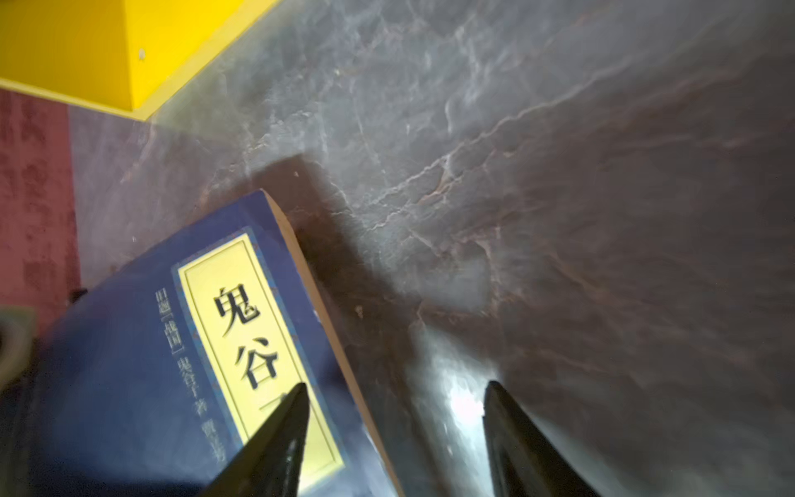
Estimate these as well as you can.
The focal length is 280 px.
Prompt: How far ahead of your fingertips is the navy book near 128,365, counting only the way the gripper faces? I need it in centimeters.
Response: 2.3 centimeters

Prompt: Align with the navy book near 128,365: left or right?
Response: left

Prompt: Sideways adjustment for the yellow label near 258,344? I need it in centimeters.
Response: left by 5.1 centimeters

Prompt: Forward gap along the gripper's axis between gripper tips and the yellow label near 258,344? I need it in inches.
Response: 0.8 inches

